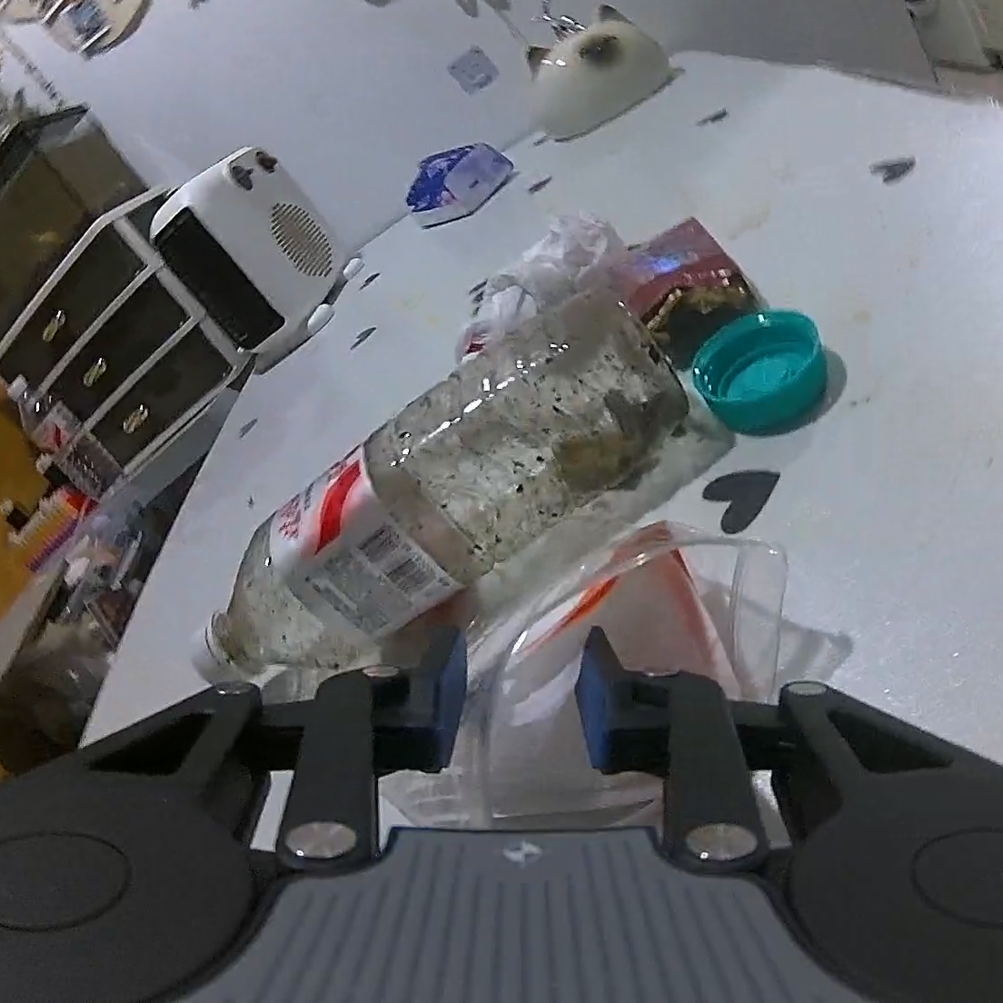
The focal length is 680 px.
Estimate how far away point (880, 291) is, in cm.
23.6
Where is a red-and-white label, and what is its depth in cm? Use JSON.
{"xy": [348, 561], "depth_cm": 23.2}
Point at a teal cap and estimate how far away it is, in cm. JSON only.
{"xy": [761, 369], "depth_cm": 23.9}
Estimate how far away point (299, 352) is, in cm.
70.9
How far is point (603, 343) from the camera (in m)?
0.235
